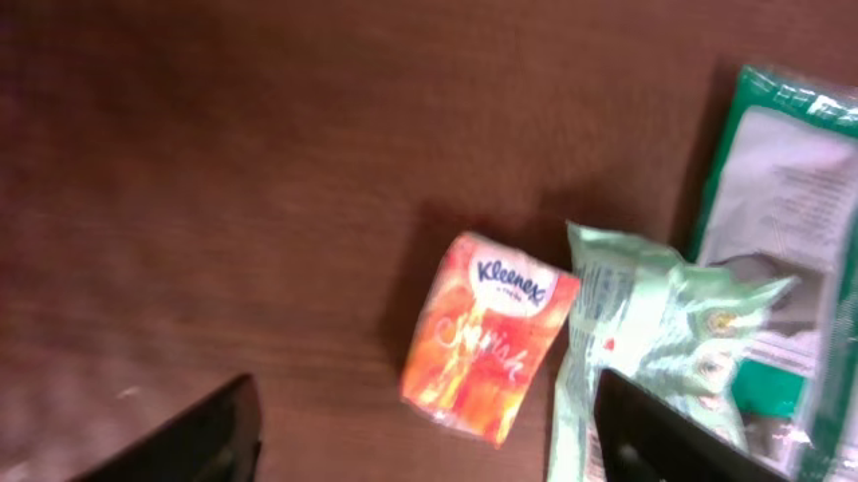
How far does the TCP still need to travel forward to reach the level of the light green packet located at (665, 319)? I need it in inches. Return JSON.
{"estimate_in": 2.6}
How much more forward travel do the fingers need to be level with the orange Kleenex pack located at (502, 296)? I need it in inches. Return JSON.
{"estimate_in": 3.1}
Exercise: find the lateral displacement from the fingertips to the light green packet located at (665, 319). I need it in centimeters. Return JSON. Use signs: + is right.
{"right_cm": 9.2}
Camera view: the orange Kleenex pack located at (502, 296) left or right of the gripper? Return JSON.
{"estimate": "right"}
